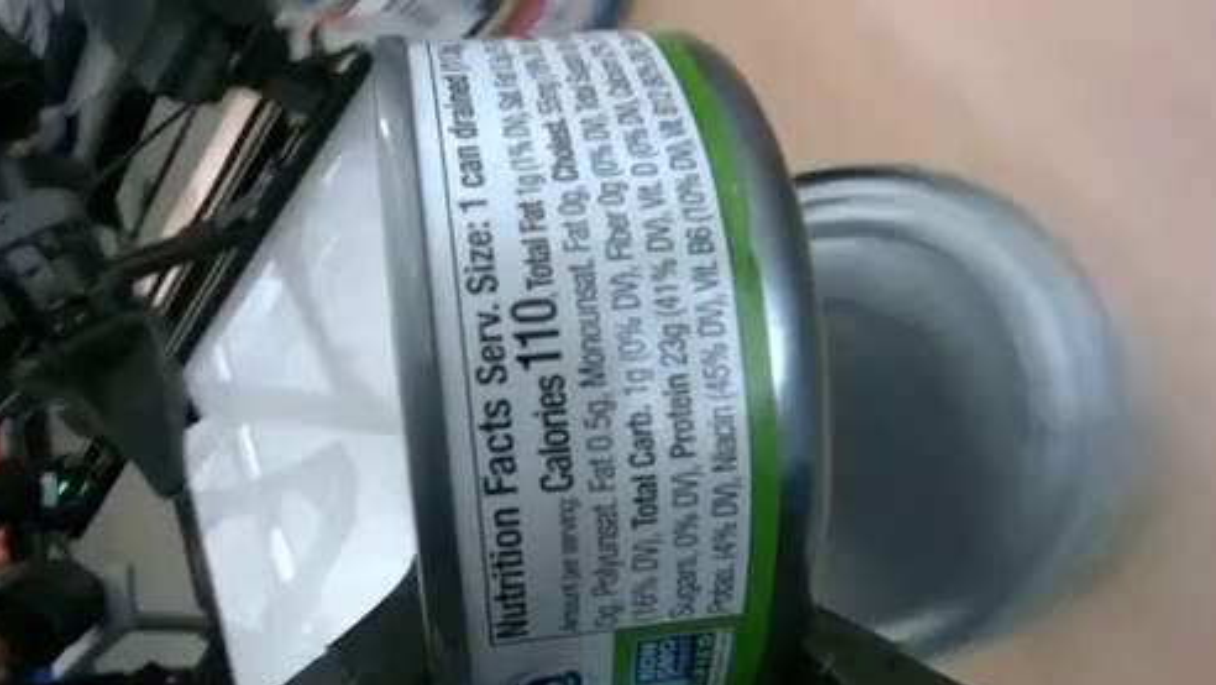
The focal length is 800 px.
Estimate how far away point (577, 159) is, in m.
0.071
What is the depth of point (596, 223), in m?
0.069
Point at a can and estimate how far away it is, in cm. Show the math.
Pixel: (970, 406)
Opposite edges: (961, 182), (981, 641)
Span in pixels = sqrt((981 - 961)^2 + (641 - 182)^2) = 459 px
Actual span ≈ 9.3 cm
Depth = focal length * actual span / span in pixels = 800 * 9.3 / 459 = 16.2 cm
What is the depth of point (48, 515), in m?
0.933
